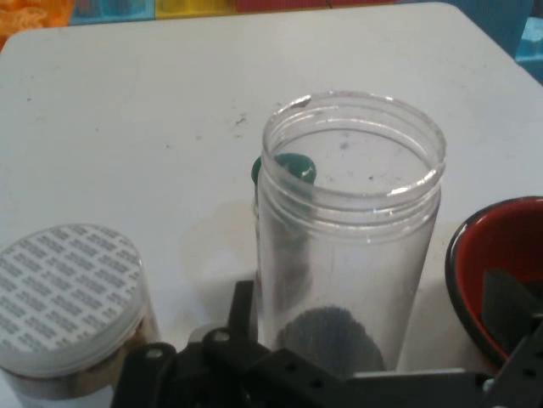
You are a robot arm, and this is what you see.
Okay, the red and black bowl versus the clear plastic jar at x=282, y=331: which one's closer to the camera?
the clear plastic jar
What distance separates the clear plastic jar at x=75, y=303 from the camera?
roughly 19.3 centimeters
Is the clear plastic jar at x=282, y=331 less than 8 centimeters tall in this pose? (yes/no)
no
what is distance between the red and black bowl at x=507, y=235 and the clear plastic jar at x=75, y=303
roughly 25.7 centimeters
